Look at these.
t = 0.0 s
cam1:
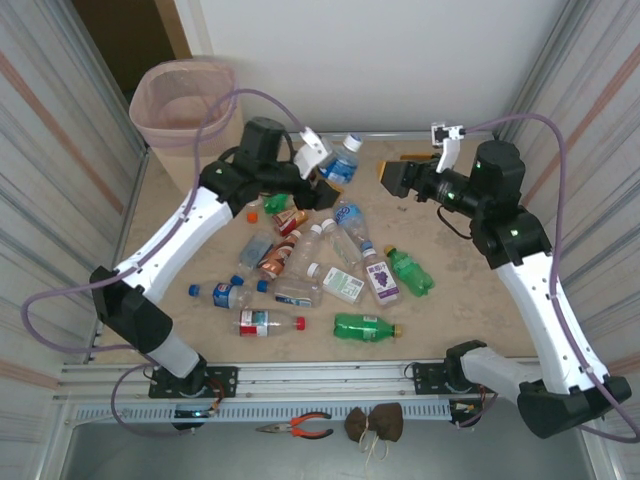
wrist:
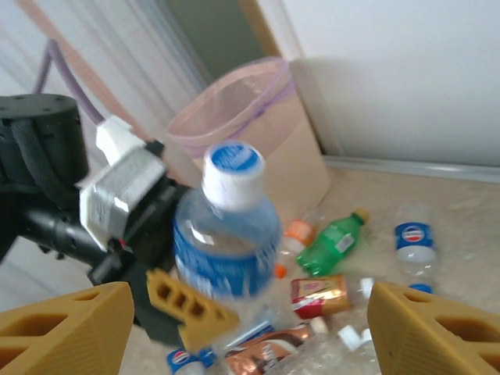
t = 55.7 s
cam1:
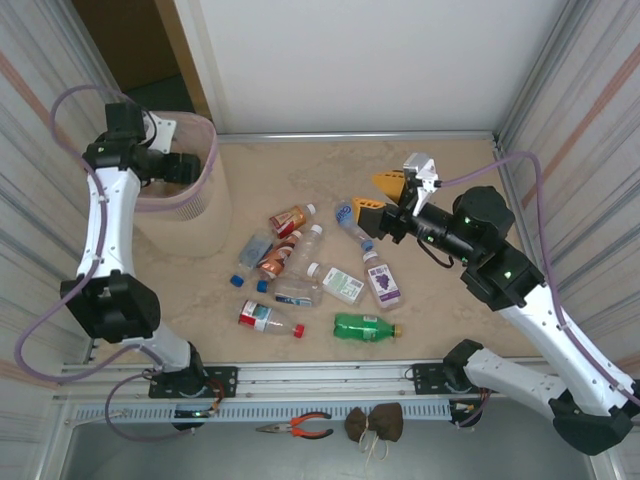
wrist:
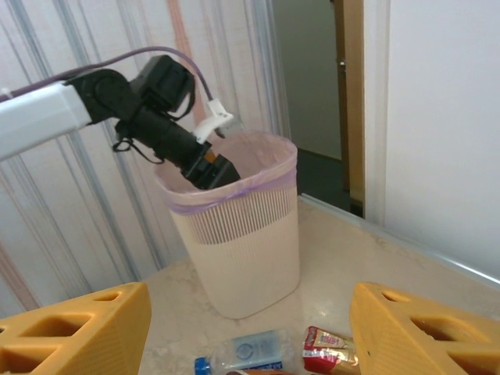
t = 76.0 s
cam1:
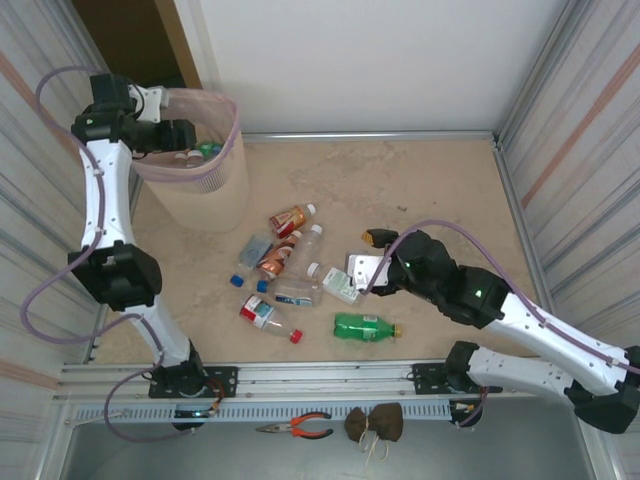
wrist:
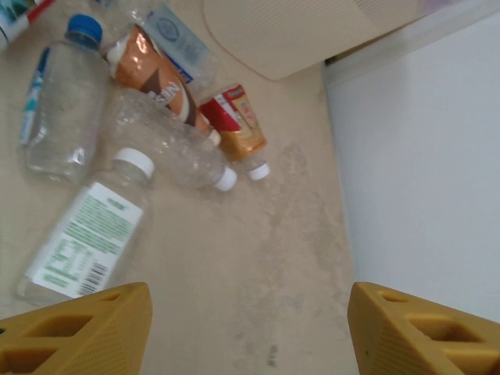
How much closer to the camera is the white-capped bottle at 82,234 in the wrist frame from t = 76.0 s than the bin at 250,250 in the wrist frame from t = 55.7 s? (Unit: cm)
27.8

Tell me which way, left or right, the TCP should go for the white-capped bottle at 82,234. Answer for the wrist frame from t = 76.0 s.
left

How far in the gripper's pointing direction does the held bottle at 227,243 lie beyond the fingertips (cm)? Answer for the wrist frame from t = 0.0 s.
6.6

